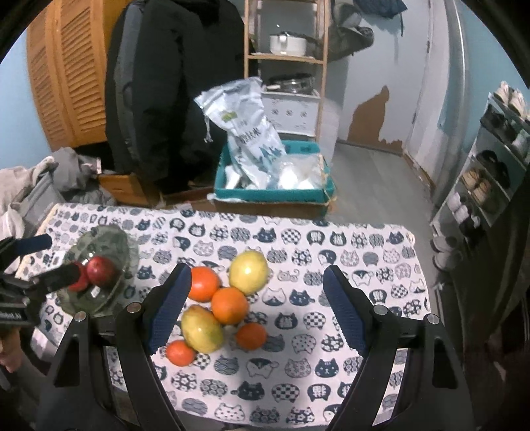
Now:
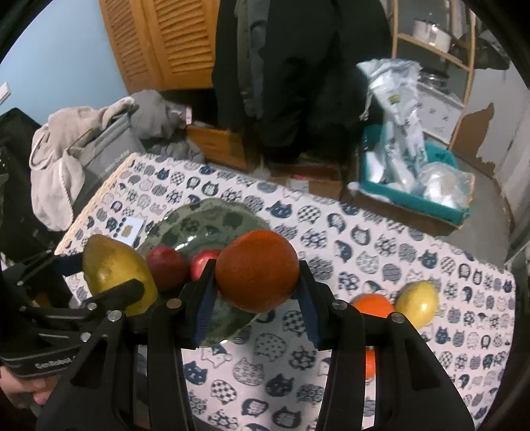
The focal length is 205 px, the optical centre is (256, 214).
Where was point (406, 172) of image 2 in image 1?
[259, 172]
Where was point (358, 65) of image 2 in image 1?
[195, 100]
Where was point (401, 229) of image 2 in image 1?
[233, 217]
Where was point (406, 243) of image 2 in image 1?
[237, 227]
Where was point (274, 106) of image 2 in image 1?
[145, 149]
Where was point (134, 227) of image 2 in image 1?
[60, 257]
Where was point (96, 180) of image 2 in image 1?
[33, 228]
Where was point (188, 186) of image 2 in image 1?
[90, 222]
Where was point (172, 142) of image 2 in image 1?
[88, 192]
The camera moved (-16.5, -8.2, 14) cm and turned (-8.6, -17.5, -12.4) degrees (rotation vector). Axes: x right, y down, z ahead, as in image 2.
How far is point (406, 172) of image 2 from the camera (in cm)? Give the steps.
Same point in image 1: (259, 172)
Lens distortion: too large to triangulate
Depth ≈ 41.5 cm
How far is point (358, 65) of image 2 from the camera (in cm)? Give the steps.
Same point in image 1: (195, 100)
Lens distortion: too large to triangulate
Depth ≈ 31.0 cm
